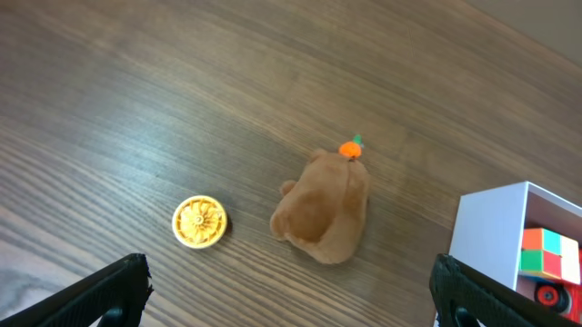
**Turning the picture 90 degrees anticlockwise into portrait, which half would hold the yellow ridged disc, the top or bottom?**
bottom

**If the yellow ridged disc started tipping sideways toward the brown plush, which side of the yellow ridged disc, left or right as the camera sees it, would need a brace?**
right

